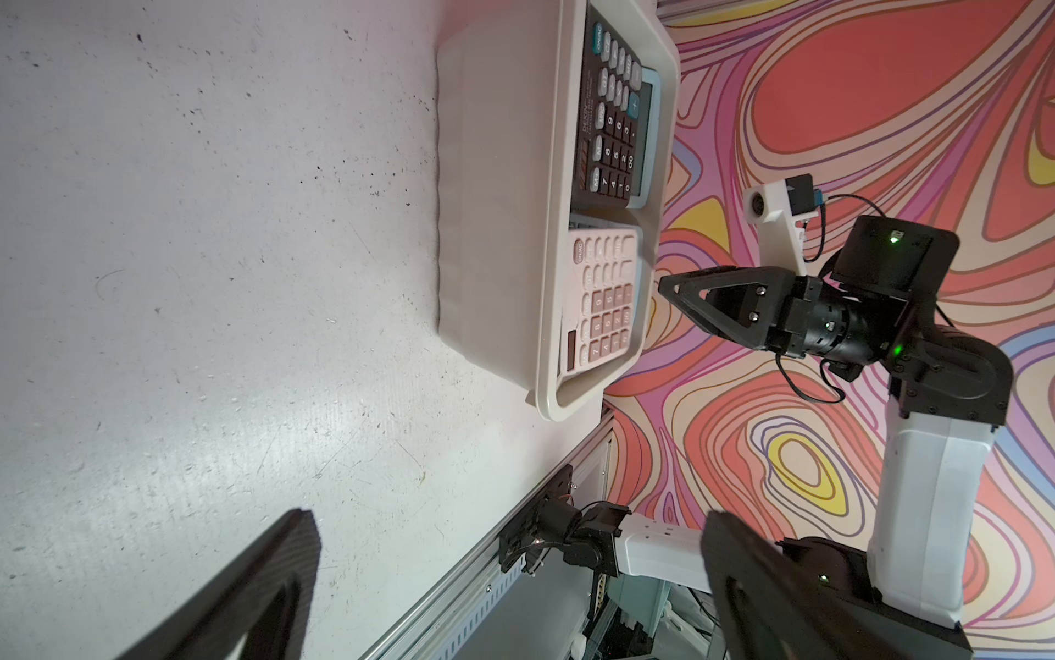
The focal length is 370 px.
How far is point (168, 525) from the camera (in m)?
0.214
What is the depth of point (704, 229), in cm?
66.8
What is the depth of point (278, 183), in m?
0.228
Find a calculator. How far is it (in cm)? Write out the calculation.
Location: (602, 251)
Edges: (595, 366), (603, 228)
Apparent size = √((603 − 595)² + (366 − 228)²) = 138 px
Actual size ≈ 11.7 cm
Distance from the camera = focal length × actual size ÷ apparent size = 370 × 11.7 ÷ 138 = 31.4 cm
